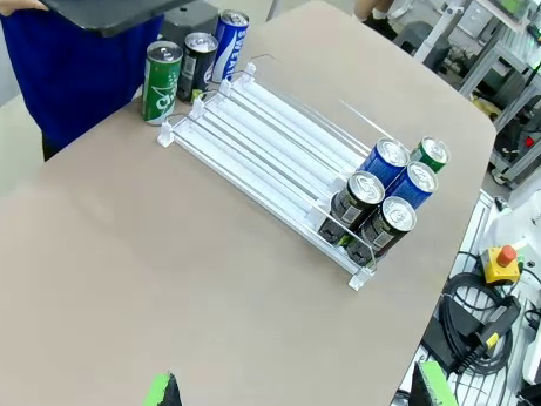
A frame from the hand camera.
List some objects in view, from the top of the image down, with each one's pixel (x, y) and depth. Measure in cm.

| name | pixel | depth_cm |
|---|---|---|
| blue soda can | [231, 27] | 61.2 |
| black soda can | [200, 48] | 58.1 |
| green soda can | [163, 56] | 52.9 |
| green soda can | [431, 151] | 58.2 |
| white wire rack | [281, 151] | 67.7 |
| blue soda can | [389, 157] | 54.8 |
| blue soda can | [419, 181] | 54.5 |
| black soda can | [363, 191] | 52.7 |
| black soda can | [390, 222] | 51.9 |

